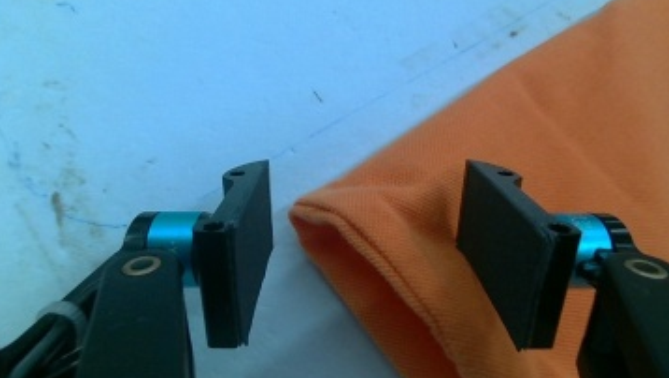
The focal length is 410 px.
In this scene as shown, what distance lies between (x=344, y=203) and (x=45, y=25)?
0.13 m

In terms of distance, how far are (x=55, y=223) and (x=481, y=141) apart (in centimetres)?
12.9

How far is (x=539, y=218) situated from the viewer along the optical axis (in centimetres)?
7.6

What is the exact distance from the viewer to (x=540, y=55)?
162mm

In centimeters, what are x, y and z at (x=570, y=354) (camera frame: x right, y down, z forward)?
(6.0, 4.2, 10.2)

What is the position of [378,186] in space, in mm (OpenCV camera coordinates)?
(12, -1, 111)

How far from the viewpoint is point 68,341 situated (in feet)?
0.21

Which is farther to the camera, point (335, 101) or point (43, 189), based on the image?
point (335, 101)

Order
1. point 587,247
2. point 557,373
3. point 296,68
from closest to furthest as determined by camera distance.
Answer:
point 587,247
point 557,373
point 296,68

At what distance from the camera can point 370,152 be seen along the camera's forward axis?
137 millimetres

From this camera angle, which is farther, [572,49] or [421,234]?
[572,49]

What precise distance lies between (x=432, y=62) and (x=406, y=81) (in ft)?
0.05

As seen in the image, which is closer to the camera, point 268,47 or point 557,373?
point 557,373

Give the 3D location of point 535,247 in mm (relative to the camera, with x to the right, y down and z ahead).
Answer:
(36, 11, 73)

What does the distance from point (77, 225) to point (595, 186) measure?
0.16m

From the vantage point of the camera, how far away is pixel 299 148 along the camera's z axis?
0.13m

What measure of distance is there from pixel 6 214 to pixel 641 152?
202 millimetres

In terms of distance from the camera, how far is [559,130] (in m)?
0.14

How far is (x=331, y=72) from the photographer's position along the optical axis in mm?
149

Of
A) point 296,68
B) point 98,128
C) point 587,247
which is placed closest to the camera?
point 587,247

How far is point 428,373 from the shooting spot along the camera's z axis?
0.304 ft

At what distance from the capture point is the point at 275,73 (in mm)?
144

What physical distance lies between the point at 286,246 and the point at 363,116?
56mm
